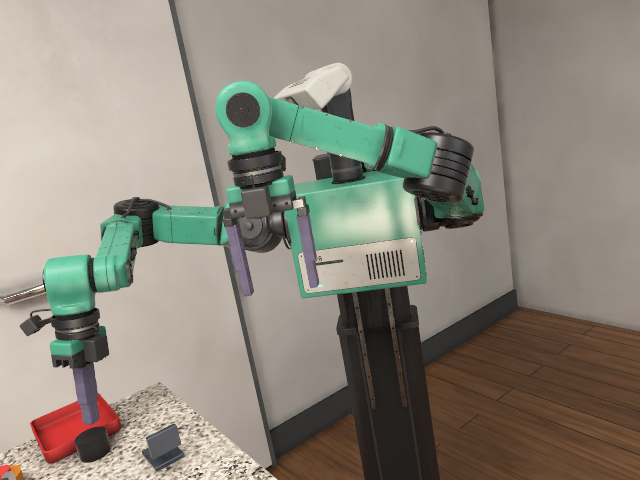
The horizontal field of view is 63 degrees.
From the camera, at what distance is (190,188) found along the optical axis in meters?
1.830

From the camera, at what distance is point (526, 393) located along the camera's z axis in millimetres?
2372

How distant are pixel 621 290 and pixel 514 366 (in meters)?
0.720

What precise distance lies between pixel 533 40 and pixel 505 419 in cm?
189.7

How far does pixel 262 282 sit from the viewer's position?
2.125m

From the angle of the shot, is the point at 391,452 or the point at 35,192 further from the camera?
the point at 35,192

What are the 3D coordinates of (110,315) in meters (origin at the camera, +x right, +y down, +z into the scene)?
(-0.679, 0.245, 1.704)

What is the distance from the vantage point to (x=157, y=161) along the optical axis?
1.752 m

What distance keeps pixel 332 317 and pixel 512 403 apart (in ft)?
2.877

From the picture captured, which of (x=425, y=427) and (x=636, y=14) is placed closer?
(x=425, y=427)

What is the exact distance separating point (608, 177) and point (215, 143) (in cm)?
195.6

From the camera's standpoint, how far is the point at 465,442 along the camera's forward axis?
83.45 inches

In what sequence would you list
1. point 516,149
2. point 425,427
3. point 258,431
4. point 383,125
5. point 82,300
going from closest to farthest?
point 383,125 < point 82,300 < point 425,427 < point 258,431 < point 516,149

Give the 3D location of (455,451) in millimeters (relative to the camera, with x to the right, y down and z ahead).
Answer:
(536, 836, 2078)

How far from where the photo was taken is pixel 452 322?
2.889 m

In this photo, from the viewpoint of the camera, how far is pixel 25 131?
151.3cm

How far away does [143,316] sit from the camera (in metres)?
1.770

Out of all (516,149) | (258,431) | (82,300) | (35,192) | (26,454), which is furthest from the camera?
(516,149)

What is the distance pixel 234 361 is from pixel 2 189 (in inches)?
38.46

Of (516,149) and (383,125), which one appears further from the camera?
(516,149)

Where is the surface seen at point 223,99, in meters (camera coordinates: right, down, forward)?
(-0.114, -0.166, 0.621)

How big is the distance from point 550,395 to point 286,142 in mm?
1597

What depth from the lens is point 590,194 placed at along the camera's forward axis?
2.727 meters
